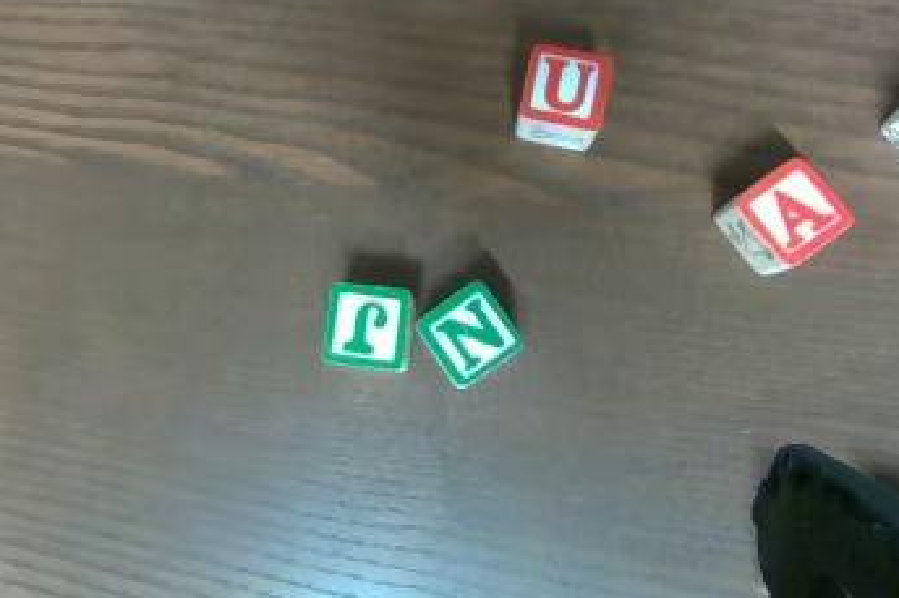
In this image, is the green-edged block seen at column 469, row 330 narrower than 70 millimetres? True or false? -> true
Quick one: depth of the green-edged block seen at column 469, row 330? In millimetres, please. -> approx. 309 millimetres
